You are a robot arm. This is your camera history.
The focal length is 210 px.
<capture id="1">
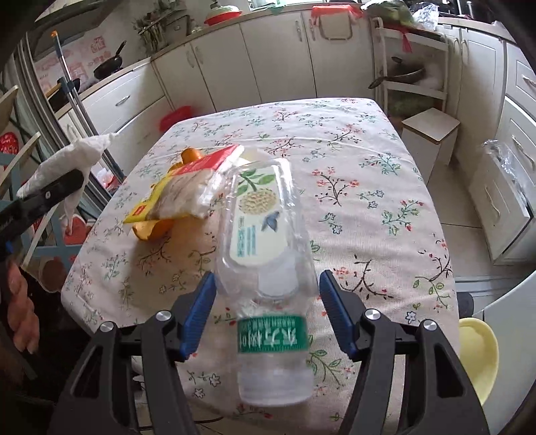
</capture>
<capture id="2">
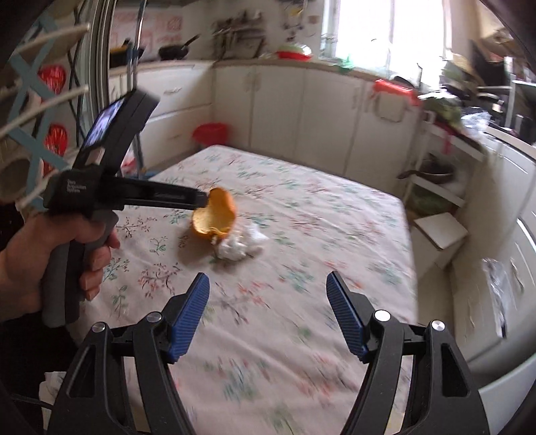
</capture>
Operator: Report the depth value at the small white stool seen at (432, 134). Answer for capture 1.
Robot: 496 millimeters
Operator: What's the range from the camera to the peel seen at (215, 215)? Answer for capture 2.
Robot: 273 millimeters
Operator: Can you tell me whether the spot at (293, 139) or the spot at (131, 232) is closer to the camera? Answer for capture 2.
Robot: The spot at (131, 232)
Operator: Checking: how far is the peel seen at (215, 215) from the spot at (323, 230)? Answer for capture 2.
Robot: 156 millimeters
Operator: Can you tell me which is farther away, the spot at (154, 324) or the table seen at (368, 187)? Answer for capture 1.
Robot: The table seen at (368, 187)
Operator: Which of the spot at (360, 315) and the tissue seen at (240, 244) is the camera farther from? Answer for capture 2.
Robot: The tissue seen at (240, 244)
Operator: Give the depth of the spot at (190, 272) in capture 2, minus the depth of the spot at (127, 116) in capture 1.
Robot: -764 millimeters
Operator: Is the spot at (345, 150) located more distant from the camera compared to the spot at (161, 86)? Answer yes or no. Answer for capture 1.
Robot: No
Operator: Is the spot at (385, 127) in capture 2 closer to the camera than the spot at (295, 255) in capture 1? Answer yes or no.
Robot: No
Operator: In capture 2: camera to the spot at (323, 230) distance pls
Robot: 295 millimeters
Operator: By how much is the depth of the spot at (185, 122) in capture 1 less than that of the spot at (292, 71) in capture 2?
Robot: 578 millimeters
